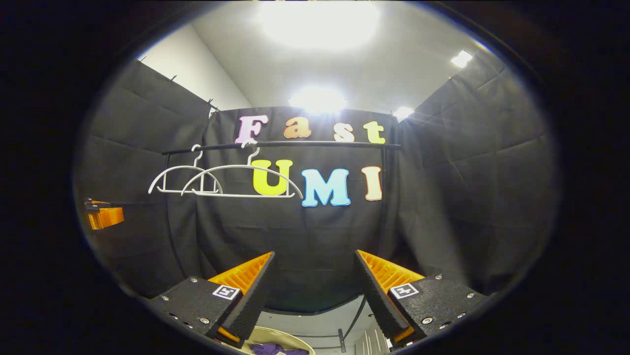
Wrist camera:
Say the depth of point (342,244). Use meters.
Close to 1.067 m.
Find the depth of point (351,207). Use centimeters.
Somewhere near 112.2 cm.
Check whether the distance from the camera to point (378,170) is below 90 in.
yes
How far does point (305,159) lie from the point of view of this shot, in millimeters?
It's about 1181 mm away.
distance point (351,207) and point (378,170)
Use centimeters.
~40.5 cm
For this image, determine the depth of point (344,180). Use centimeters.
It's about 116.0 cm away.
